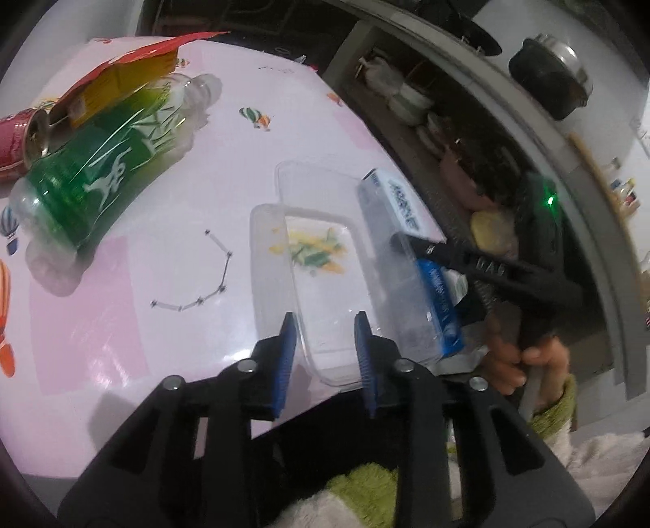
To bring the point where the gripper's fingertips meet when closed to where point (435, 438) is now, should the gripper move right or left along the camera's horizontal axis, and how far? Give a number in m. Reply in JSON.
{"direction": "right", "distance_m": 0.028}

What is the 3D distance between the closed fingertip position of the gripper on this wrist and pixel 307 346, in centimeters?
4.5

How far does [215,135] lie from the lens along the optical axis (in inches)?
8.61

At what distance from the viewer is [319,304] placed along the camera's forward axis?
18.5 cm

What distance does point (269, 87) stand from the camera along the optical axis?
1.055 ft

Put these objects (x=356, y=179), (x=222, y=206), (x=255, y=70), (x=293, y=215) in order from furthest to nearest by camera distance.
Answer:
(x=255, y=70) → (x=356, y=179) → (x=293, y=215) → (x=222, y=206)

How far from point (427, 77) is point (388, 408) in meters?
1.479

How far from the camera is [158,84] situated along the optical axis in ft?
0.411

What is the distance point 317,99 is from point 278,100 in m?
0.090

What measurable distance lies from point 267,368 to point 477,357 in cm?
81.0

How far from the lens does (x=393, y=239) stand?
217 mm

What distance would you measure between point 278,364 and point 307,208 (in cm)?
16.9

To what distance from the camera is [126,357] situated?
0.103 meters

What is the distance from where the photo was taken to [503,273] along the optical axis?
13.7 cm

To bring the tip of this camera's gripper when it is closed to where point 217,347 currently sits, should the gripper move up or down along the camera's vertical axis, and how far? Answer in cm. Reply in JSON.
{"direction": "down", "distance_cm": 2.0}

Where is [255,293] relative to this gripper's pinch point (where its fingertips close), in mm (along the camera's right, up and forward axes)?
(-49, 11, 35)

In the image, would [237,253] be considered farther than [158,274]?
Yes

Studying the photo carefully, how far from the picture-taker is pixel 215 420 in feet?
0.173

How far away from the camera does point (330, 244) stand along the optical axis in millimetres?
221

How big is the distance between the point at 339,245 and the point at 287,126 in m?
0.177

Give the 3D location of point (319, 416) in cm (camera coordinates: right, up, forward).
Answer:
(-0.5, -10.7, 14.4)

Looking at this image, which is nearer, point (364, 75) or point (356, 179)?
point (356, 179)

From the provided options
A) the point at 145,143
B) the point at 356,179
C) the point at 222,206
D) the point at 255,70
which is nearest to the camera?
the point at 145,143

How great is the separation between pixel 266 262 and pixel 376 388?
0.131m

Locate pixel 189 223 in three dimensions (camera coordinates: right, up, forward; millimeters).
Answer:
(-102, 26, 164)

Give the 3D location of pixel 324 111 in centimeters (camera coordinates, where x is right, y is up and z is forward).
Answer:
(-0.4, 23.8, 35.5)

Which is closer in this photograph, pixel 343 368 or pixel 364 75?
pixel 343 368
